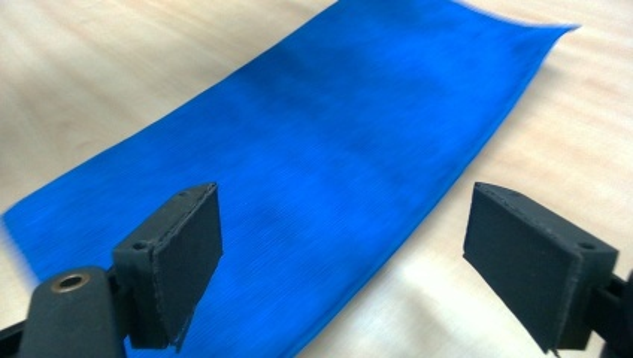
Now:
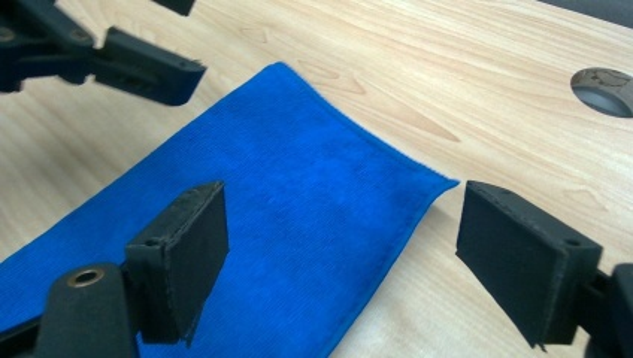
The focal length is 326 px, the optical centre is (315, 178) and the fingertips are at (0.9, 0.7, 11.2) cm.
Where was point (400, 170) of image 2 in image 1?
[506, 33]
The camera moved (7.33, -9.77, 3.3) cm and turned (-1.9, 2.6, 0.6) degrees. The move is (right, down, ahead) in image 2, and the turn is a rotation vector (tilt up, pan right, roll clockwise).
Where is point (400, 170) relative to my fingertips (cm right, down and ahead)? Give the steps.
In image 1: (506, 33)
Lens distortion: small
Corrected for the turn = (506, 33) rotated by (1.9, -2.6, -0.6) degrees = (488, 22)
Shift in y = 22 - 170 = -148 px
Pixels from centre = 22 - 178 = -156 px
Depth = (focal length * move down - pixels from centre * move ahead) / shift = (326 * (-9.77) - (-156) * 3.3) / (-148) = (-3185.02 - (-514.8)) / (-148) = -2670.22 / (-148) = 18.0 cm
Right of the camera = (x - centre x) * depth / focal length = (400 - 315) * 18.0 / 326 = 4.7 cm
Down from the camera = (y - centre y) * depth / focal length = (170 - 178) * 18.0 / 326 = -0.4 cm
Offset = (right, down, depth) - fingertips = (4.7, -0.4, 18.0) - (0.9, 0.7, 11.2) = (3.8, -1.1, 6.8) cm
Would closing now pinch that exact spot? no
